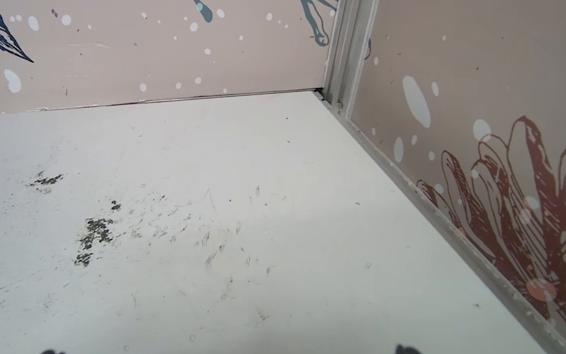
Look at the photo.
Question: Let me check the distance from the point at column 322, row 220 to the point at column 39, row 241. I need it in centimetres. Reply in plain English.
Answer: Roughly 23.2 cm in a straight line.

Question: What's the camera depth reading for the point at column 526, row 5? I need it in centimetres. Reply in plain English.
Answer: Maybe 29.0 cm.

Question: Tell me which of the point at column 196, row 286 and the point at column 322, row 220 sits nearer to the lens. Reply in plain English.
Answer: The point at column 196, row 286, by the look of it.

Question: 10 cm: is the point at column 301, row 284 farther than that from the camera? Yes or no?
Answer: yes

